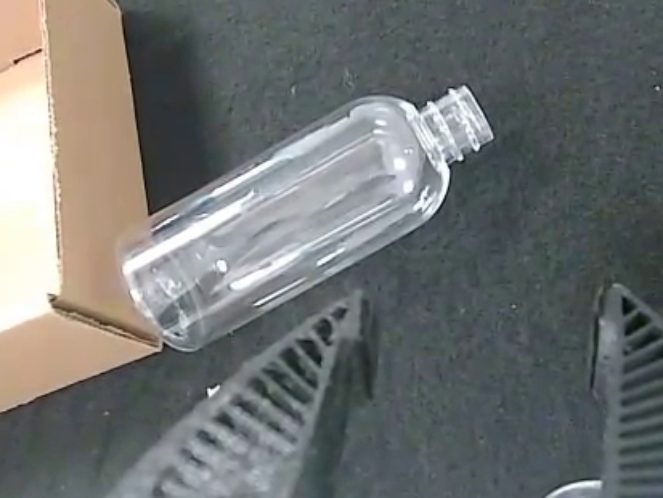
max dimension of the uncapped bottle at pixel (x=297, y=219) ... 10.9 centimetres
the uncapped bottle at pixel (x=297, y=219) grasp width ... 4.1 centimetres
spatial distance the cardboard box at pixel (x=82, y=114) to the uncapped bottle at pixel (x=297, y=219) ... 8.5 centimetres
